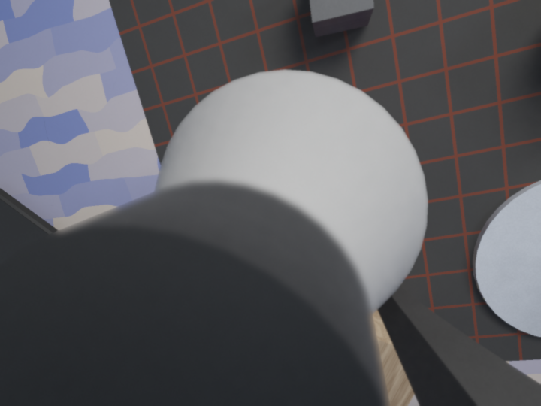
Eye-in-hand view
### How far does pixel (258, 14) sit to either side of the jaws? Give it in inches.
0.1 inches left

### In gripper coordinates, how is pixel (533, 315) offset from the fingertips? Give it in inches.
5.9 inches right, then 1.3 inches down, then 1.1 inches forward

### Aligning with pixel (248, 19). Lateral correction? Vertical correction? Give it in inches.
0.3 inches left, then 4.9 inches up

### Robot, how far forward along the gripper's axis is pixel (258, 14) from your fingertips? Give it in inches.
2.4 inches

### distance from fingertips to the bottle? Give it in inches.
5.2 inches

